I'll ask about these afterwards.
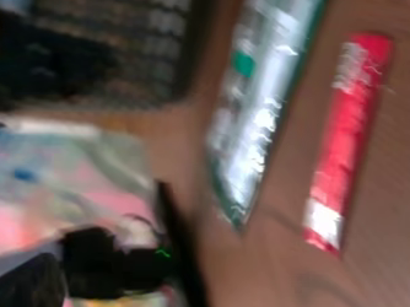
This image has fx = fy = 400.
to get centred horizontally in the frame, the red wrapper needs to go left.
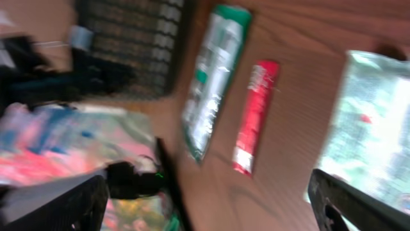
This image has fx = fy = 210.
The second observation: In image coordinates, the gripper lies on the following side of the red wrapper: left.
